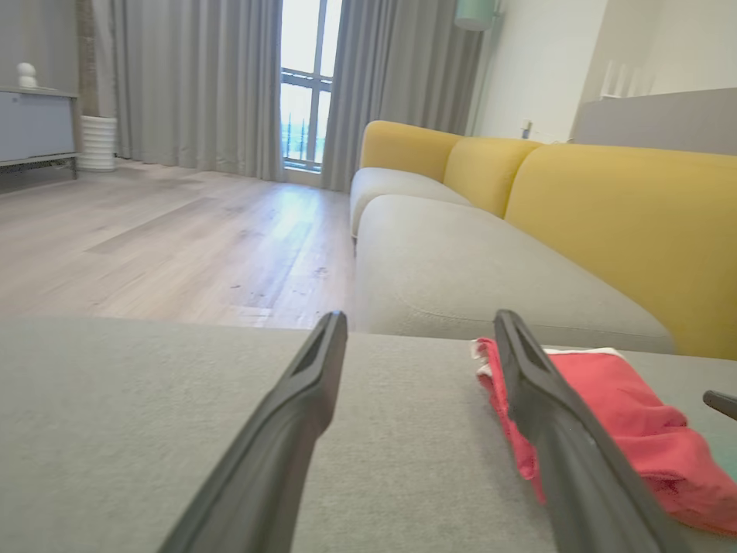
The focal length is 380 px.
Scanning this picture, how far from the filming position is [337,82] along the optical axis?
11.045 ft

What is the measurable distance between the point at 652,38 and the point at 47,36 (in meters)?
3.43

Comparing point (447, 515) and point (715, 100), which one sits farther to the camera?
point (715, 100)

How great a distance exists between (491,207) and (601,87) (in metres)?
0.75

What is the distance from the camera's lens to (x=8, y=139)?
6.480 ft

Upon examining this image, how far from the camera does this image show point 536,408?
0.07 meters

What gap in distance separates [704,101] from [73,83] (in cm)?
355.5

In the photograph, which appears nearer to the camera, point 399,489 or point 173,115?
point 399,489

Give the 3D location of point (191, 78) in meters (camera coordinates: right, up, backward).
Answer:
(-1.444, 1.628, -3.333)

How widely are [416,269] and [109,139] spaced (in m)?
2.93

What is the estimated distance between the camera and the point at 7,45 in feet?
7.43

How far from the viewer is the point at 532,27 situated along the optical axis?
7.476 feet

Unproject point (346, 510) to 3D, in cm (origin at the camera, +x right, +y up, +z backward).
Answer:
(-1.2, -12.7, -20.2)

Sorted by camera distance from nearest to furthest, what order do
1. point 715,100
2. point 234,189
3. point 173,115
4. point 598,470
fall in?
point 598,470, point 715,100, point 234,189, point 173,115

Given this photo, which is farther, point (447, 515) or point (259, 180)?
point (259, 180)

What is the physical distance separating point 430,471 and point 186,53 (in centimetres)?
390.1

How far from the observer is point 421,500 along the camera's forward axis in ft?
0.69

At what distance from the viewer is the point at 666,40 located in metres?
1.48

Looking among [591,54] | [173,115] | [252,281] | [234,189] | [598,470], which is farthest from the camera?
[173,115]

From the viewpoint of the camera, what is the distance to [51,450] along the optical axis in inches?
9.03

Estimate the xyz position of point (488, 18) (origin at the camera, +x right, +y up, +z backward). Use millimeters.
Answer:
(884, 1910, -2737)

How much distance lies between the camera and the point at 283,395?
7.7 cm

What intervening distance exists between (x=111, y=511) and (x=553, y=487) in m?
0.22
